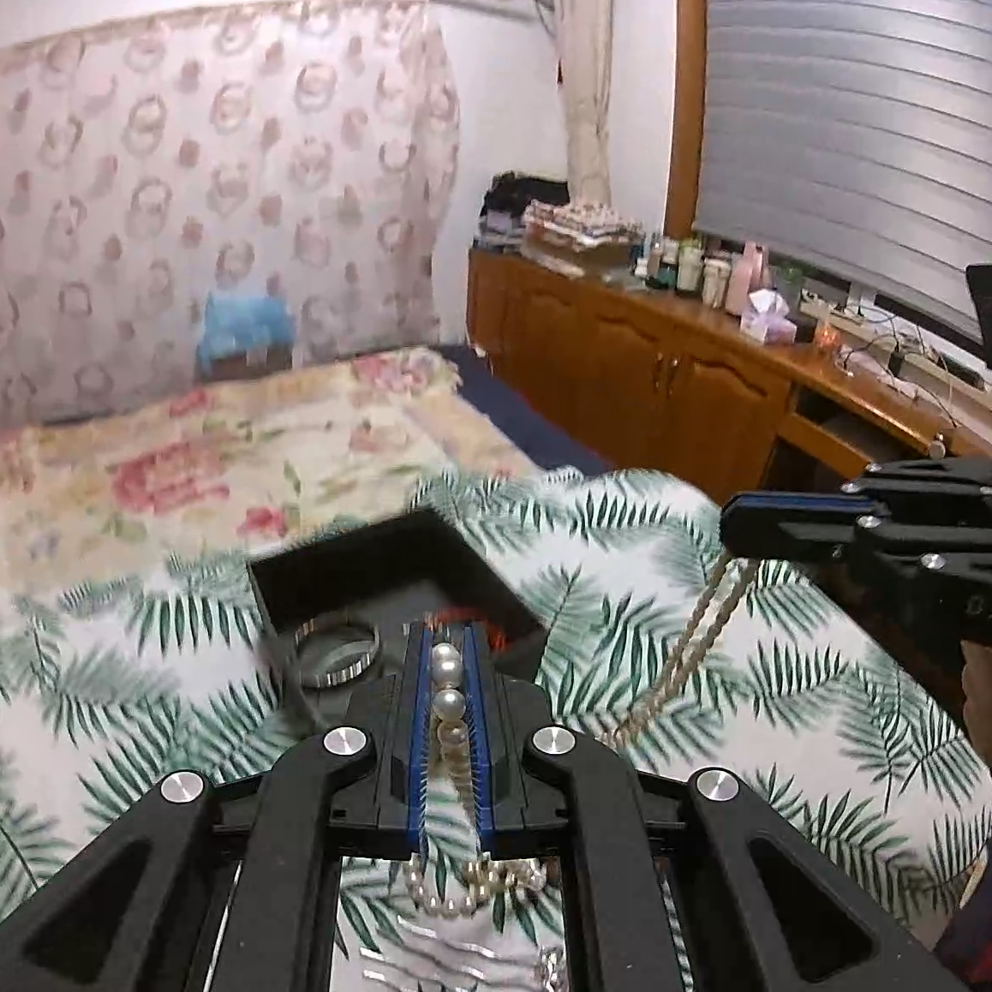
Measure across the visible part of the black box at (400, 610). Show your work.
Real span ≈ 14.0 cm
Endpoints: (262, 641), (508, 587)
Apparent span = √((508 − 262)² + (641 − 587)²) = 252 px
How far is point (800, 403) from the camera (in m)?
1.08
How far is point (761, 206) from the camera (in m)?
1.35
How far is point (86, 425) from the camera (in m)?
1.13
